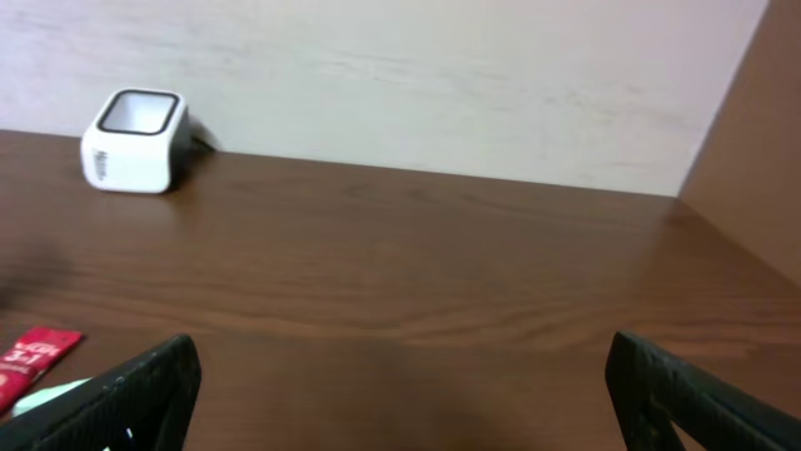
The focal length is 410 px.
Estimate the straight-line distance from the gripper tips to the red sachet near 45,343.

Around 29.8 centimetres

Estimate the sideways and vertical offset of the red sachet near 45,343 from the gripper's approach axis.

Left 23.8 centimetres, then down 11.5 centimetres

